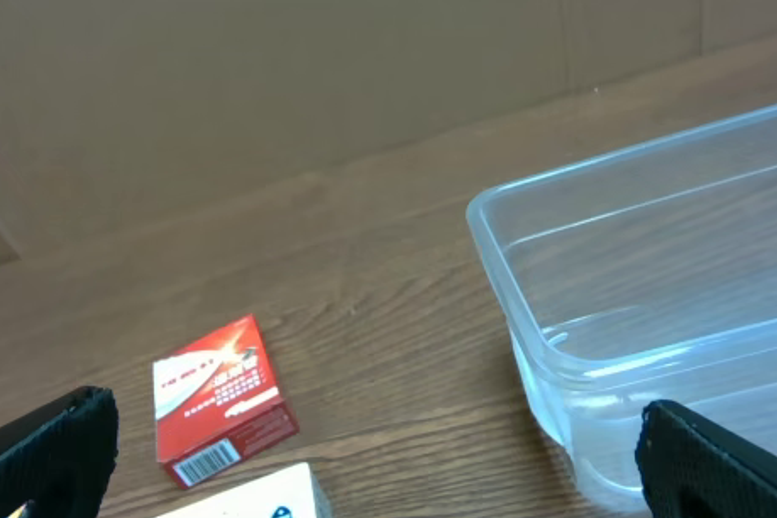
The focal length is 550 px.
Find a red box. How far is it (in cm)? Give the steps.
Position in the image: (225, 418)
Edge pixels: (156, 432), (274, 373)
Span in pixels = √((274 − 156)² + (432 − 373)²) = 132 px
True span ≈ 7.3 cm
Distance from the camera = focal length × true span ÷ span in pixels = 550 × 7.3 ÷ 132 = 30.4 cm
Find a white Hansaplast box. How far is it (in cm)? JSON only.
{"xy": [278, 503], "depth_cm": 23.9}
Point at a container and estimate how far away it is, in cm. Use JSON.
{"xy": [699, 258], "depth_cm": 33.6}
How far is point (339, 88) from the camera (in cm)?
57.9
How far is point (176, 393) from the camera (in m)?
0.327
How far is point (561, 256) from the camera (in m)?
0.299
